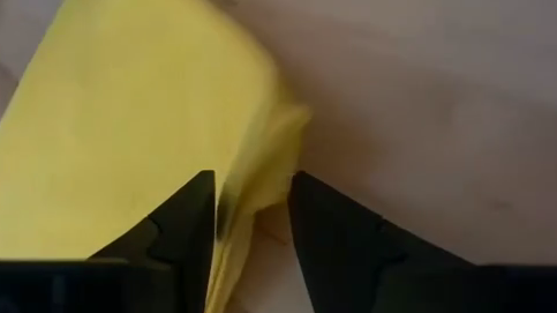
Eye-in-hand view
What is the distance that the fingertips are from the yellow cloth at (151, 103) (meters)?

around 0.077 metres

